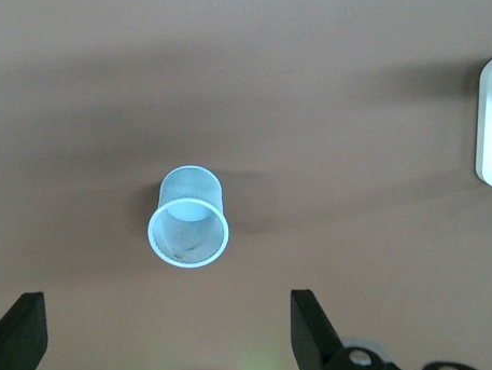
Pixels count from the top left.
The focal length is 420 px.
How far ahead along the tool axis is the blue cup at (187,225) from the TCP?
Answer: 37.8 cm
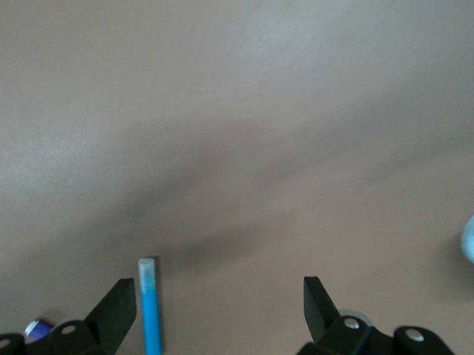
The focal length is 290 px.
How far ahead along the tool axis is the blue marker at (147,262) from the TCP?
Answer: 13.5 cm
